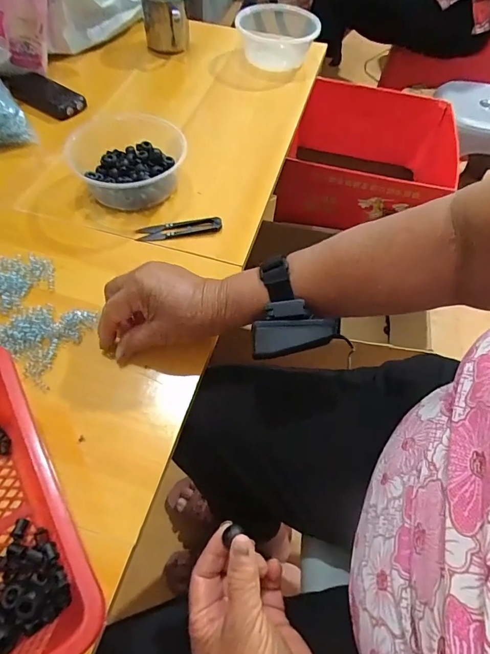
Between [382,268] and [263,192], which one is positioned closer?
[382,268]

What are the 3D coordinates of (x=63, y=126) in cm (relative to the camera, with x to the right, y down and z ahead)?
(-26.1, -28.9, 57.9)

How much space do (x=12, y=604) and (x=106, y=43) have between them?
807 millimetres

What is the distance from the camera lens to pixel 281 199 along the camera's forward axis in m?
0.875

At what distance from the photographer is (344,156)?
1.108 meters

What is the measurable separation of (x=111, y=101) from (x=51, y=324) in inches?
17.37

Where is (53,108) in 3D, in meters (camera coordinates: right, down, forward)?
(-0.282, -0.323, 0.596)

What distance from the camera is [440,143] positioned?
1.023m

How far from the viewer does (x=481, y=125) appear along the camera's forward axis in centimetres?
100.8

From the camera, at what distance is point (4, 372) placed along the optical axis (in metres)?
0.309

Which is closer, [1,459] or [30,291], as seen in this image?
[1,459]

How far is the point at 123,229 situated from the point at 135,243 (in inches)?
1.05

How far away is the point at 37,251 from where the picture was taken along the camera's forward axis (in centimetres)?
46.0

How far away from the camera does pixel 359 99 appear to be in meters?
0.999

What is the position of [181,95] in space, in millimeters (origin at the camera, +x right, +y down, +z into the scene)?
(-113, -411, 717)

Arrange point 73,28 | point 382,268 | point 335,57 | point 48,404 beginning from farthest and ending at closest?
point 335,57 > point 73,28 > point 48,404 > point 382,268

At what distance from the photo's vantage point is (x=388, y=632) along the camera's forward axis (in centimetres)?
25.7

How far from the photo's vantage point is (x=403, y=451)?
0.313 m

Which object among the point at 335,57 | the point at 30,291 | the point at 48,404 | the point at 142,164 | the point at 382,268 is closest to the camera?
the point at 382,268

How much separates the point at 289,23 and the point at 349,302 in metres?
0.633

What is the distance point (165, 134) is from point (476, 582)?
1.789 feet

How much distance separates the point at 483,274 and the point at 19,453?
0.392m

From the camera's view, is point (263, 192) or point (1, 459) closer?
point (1, 459)
